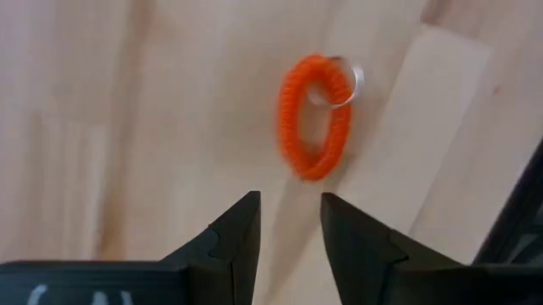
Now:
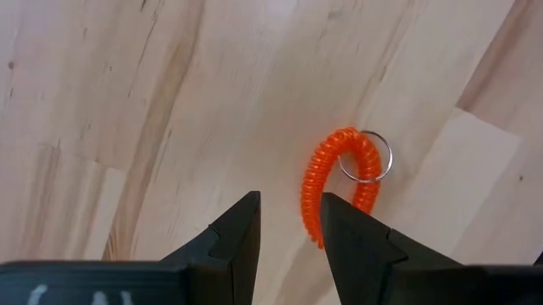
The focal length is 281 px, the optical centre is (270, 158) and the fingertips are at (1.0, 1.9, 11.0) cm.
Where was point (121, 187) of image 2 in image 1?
[105, 145]
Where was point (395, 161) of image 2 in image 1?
[366, 85]
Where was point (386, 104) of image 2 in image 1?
[350, 28]
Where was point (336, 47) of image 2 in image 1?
out of view
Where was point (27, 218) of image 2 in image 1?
[25, 190]
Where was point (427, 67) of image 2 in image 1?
out of view
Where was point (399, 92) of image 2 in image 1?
[361, 14]
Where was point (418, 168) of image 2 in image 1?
[389, 93]
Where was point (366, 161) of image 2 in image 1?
[336, 89]
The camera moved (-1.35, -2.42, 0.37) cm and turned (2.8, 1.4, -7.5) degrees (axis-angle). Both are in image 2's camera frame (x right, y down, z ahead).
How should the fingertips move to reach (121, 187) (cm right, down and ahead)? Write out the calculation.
In image 1: (105, 145)
Lens distortion: small
With the camera's turn undone = (105, 145) rotated by (-2.8, -1.4, 7.5) degrees = (98, 136)
Disparity in y = 136 - 187 = -51 px
Pixels from centre = 136 - 158 = -22 px
Depth = (focal length * move down - pixels from centre * move ahead) / disparity = (281 * (-2.42) - (-22) * 0.37) / (-51) = (-680.02 - (-8.14)) / (-51) = -671.88 / (-51) = 13.2 cm
Right of the camera = (x - centre x) * depth / focal length = (121 - 270) * 13.2 / 281 = -7.0 cm
Down from the camera = (y - centre y) * depth / focal length = (187 - 158) * 13.2 / 281 = 1.4 cm
From the fingertips = (right, down, depth) - fingertips = (-7.0, 1.4, 13.2) - (1.0, 1.9, 11.0) = (-8.0, -0.5, 2.2) cm
Between the fingers? no
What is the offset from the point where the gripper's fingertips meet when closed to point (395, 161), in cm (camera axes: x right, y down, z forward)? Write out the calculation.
In image 1: (366, 85)
Lens distortion: small
With the camera's turn undone = (366, 85) rotated by (-2.8, -1.4, 7.5) degrees = (365, 112)
Disparity in y = 112 - 161 = -49 px
Pixels from centre = 112 - 158 = -46 px
Depth = (focal length * move down - pixels from centre * move ahead) / disparity = (281 * (-2.42) - (-46) * 0.37) / (-49) = (-680.02 - (-17.02)) / (-49) = -663 / (-49) = 13.5 cm
Right of the camera = (x - centre x) * depth / focal length = (395 - 270) * 13.5 / 281 = 6.0 cm
Down from the camera = (y - centre y) * depth / focal length = (161 - 158) * 13.5 / 281 = 0.1 cm
From the fingertips = (right, down, depth) - fingertips = (6.0, 0.1, 13.5) - (1.0, 1.9, 11.0) = (5.0, -1.8, 2.5) cm
Between the fingers? no
